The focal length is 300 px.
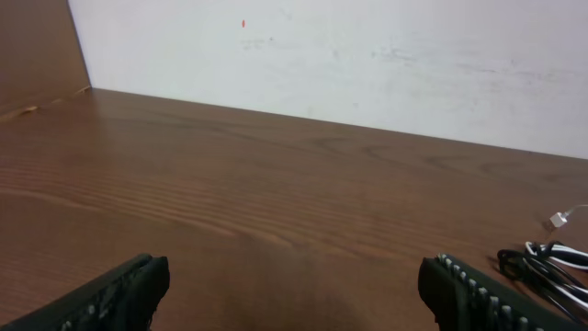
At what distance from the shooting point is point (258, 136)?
531 mm

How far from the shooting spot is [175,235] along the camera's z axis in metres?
0.320

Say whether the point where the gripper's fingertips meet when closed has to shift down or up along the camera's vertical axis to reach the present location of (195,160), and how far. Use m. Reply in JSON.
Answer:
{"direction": "up", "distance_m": 0.042}

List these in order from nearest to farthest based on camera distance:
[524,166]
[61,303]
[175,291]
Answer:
[61,303] → [175,291] → [524,166]

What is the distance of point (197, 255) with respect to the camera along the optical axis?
301 millimetres

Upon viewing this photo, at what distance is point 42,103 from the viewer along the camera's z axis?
0.556m

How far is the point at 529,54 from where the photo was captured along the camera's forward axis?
0.502 m

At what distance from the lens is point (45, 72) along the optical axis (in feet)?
1.815

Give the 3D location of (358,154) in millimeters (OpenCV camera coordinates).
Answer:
(106, -19, 508)

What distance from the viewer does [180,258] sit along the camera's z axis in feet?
0.966

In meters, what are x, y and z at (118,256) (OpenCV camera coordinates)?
(-0.174, 0.088, 0.290)

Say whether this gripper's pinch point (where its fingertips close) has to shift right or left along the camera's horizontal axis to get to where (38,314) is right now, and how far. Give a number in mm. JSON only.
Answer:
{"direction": "left", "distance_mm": 51}

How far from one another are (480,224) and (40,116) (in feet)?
2.372

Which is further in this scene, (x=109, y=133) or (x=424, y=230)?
(x=109, y=133)

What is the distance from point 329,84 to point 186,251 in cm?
40.6

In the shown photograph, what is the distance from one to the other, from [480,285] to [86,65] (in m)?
0.784

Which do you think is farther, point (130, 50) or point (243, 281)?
point (130, 50)

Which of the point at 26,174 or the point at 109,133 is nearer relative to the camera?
the point at 26,174

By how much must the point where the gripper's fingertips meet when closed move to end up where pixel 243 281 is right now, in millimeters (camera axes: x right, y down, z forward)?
(-48, 75, 185)

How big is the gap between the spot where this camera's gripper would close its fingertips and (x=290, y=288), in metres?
0.201

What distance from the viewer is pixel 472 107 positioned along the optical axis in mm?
557

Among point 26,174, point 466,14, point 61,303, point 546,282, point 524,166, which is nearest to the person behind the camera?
point 61,303

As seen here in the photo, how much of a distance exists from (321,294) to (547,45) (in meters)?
0.551

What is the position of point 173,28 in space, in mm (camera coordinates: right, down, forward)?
(-235, -264, 567)

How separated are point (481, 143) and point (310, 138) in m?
0.348

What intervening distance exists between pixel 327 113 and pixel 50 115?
1.664ft

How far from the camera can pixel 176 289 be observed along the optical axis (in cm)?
26.6
